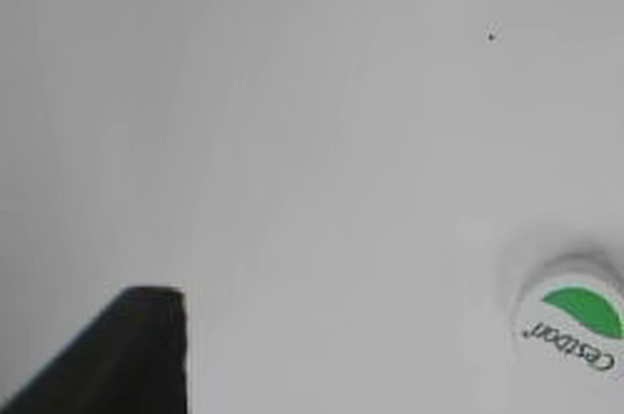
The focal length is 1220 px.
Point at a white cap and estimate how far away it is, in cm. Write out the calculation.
Pixel: (577, 317)
Edge pixels: (571, 366), (588, 258)
Span in pixels = √((588 - 571)² + (366 - 258)²) = 109 px
Actual span ≈ 2.8 cm
Depth = focal length · actual span / span in pixels = 1220 · 2.8 / 109 = 31.3 cm
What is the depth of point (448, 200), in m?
0.315
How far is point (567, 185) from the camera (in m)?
0.309
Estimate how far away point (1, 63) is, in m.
0.331
